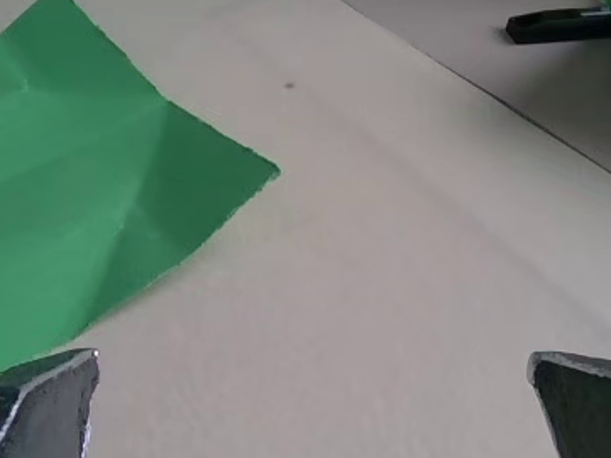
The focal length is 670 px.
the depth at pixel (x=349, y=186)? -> Around 214 millimetres
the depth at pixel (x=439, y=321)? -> Around 177 millimetres
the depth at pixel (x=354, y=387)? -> Around 161 millimetres
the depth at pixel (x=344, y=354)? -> Around 168 millimetres
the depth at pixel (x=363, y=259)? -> Around 191 millimetres
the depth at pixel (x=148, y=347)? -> Around 164 millimetres
